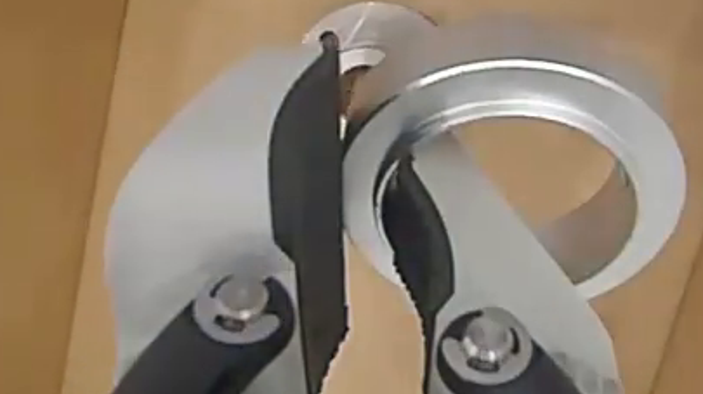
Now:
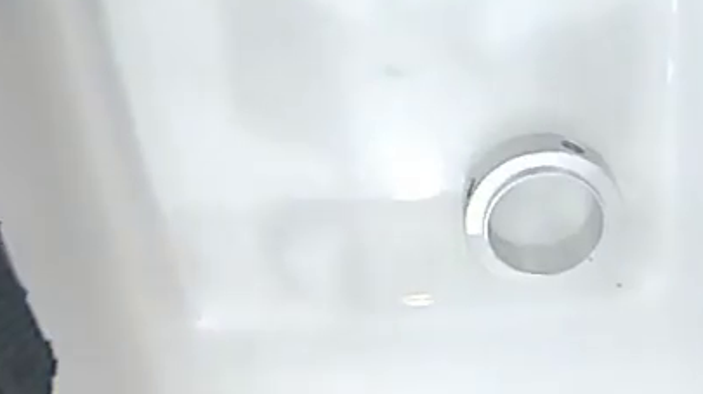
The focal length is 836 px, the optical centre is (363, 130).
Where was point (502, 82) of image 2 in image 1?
out of view
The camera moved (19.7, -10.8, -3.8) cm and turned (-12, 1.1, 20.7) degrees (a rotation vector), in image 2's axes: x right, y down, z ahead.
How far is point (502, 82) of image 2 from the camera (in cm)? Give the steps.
Same point in image 1: out of view, so can't triangulate
Depth ≈ 25.6 cm
